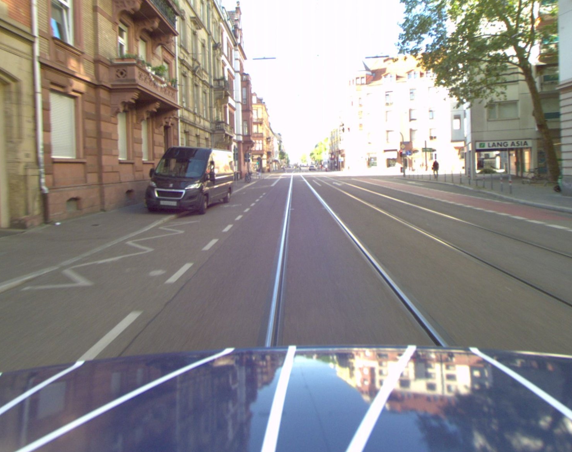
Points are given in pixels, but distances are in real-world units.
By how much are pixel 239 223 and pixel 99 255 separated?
4.20m

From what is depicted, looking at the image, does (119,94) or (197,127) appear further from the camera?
(197,127)

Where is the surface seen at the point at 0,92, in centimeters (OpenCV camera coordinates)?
(-718, -338, 859)

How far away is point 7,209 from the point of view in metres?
9.14

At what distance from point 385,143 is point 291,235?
56460 mm

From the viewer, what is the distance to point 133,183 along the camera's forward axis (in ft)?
48.7

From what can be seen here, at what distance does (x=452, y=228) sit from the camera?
8.79m

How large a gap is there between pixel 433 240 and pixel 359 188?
51.9 ft

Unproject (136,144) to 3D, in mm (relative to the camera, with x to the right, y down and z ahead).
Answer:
(-6454, -3581, 15042)

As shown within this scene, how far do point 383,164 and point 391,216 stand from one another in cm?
5396

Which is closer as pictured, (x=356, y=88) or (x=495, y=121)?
(x=495, y=121)

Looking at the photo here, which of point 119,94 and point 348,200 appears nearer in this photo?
point 119,94

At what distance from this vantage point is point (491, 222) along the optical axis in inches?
377

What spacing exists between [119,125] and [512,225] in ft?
46.7

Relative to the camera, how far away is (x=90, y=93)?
11.8 metres

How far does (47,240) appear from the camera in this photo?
29.6 feet

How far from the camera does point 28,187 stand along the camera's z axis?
934 cm

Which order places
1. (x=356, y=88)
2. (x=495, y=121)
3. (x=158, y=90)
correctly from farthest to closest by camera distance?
(x=356, y=88) > (x=495, y=121) > (x=158, y=90)

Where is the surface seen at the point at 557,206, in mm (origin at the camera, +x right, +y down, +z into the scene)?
(9248, -707, 11909)

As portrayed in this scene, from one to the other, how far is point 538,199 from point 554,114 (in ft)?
49.5

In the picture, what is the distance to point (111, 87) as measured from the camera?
40.4ft

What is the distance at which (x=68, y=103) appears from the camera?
11.1 m

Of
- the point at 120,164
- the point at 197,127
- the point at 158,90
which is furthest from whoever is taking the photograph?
the point at 197,127
